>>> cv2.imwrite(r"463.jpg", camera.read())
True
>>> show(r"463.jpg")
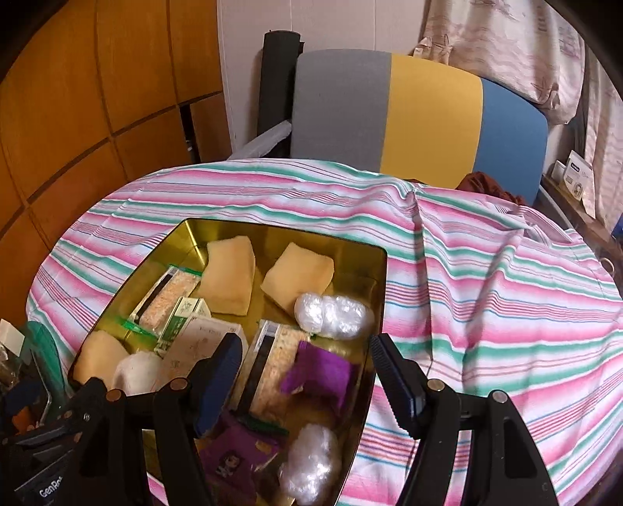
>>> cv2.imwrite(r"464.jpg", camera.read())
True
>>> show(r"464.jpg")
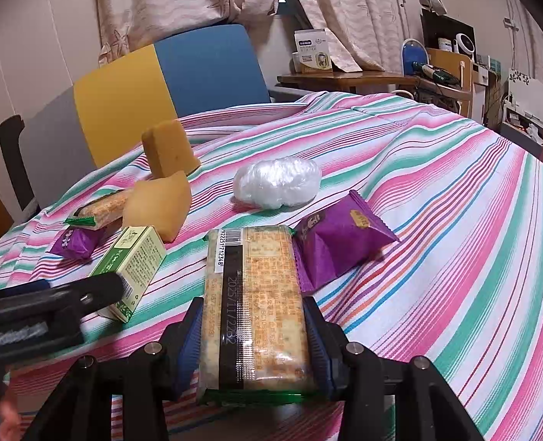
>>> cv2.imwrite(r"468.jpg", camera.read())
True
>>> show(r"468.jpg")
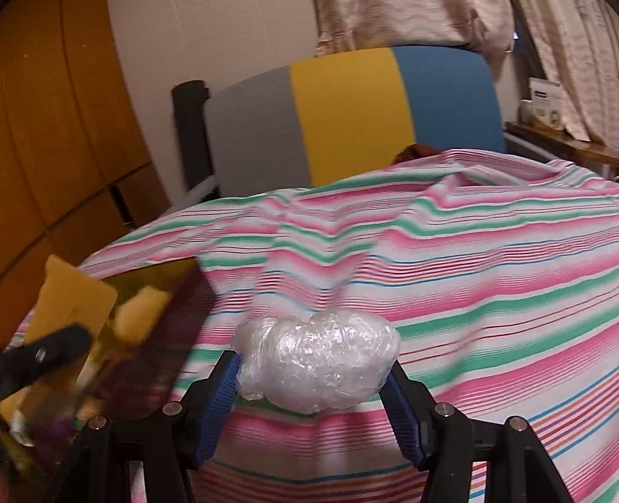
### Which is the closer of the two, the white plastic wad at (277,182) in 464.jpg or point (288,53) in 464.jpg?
white plastic wad at (277,182) in 464.jpg

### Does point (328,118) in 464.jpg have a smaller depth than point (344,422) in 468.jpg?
no

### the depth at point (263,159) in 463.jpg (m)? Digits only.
0.471

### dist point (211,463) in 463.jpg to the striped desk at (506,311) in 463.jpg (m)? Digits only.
0.365

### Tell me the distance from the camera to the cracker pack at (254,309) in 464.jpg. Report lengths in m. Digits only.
0.101

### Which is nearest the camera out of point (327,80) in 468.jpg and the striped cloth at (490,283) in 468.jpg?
striped cloth at (490,283) in 468.jpg

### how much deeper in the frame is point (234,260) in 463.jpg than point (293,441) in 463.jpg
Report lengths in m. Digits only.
0.098

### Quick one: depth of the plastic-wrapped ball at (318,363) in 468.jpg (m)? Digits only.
0.093

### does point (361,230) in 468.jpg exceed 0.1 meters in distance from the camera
yes

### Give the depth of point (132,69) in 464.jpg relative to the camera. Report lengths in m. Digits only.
0.658

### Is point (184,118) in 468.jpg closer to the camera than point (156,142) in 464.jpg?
no

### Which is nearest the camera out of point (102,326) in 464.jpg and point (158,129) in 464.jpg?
point (102,326) in 464.jpg

